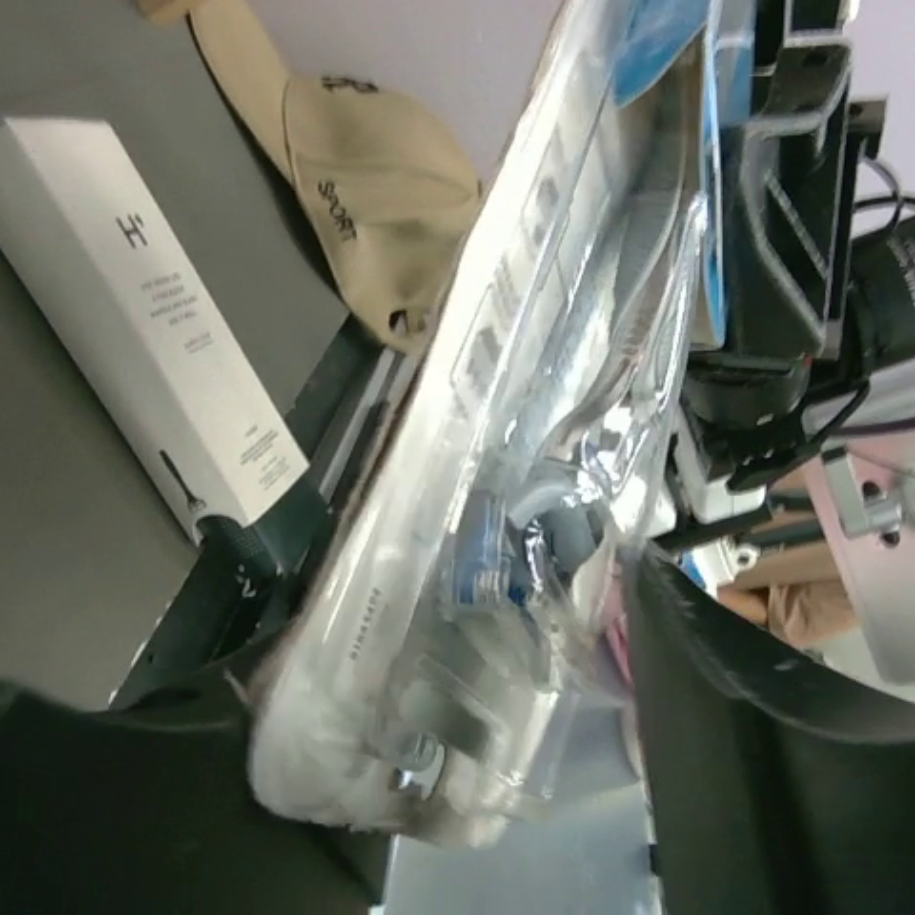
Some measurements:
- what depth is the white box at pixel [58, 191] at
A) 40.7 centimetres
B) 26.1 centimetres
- B)
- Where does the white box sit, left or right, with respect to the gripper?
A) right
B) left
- B)
